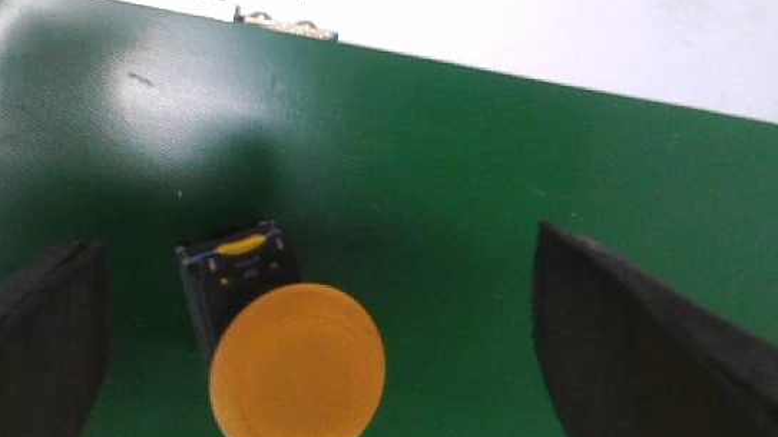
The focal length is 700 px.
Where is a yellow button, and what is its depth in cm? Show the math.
Location: (298, 366)
Endpoints: (211, 376), (384, 376)
Size in pixels = 384 − 211 = 173 px
Real size ≈ 3.9 cm
Depth = focal length × real size ÷ size in pixels = 700 × 3.9 ÷ 173 = 15.8 cm
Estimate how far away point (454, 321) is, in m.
0.244
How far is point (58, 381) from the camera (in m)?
0.092
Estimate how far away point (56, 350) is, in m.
0.091
